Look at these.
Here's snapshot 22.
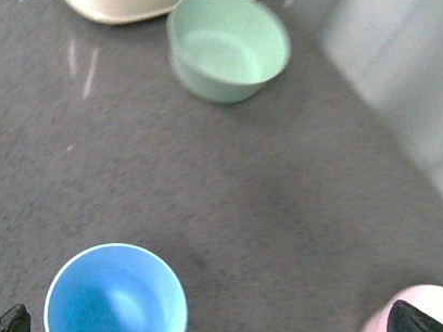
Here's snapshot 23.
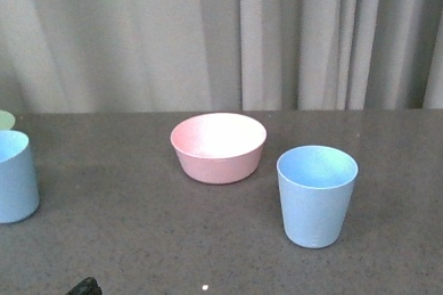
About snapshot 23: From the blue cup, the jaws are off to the left as seen in the photo.
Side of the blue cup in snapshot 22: left.
